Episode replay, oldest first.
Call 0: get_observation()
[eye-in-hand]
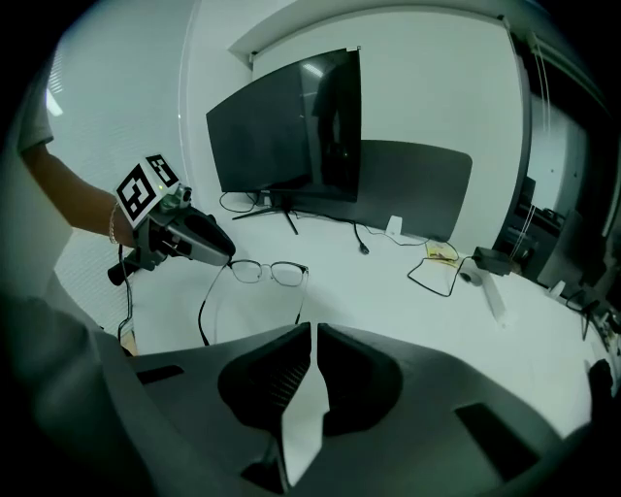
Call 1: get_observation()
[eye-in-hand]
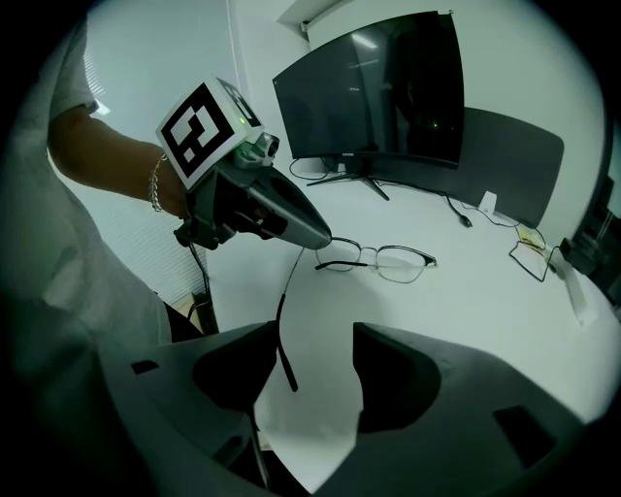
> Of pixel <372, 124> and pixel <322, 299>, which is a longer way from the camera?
pixel <372, 124>
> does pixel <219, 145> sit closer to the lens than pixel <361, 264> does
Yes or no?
yes
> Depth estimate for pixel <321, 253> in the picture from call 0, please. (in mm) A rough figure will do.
338
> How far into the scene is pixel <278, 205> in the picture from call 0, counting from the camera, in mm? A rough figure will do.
612
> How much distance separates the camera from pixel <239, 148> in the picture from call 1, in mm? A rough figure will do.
101
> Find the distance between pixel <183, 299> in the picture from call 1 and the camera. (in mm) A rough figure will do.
767
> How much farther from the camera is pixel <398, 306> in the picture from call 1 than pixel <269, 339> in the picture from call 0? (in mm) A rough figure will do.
68
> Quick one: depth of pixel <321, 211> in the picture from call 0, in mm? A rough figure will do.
530
